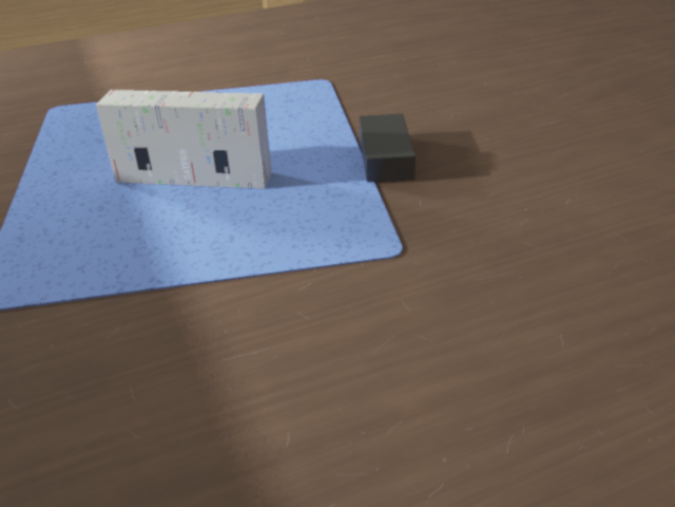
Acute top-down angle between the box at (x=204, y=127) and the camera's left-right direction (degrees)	8
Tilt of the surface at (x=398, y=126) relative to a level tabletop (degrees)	0
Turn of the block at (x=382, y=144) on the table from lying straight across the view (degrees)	87
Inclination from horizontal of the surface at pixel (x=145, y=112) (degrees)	90
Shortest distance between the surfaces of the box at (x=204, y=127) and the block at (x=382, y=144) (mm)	95
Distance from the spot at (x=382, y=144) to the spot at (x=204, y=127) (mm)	176
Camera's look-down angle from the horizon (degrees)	36
